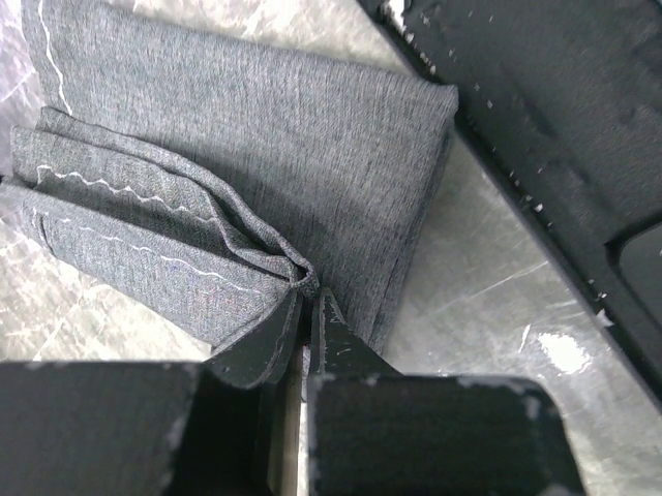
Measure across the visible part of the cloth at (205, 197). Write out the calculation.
Actual size ≈ 14.9 cm
Endpoints: (175, 321), (244, 41)
Size in the image = √((244 − 175)² + (321 − 41)²) = 288 px
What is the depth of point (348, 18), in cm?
16.6
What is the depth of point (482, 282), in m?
0.164
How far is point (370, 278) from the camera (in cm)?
16.8
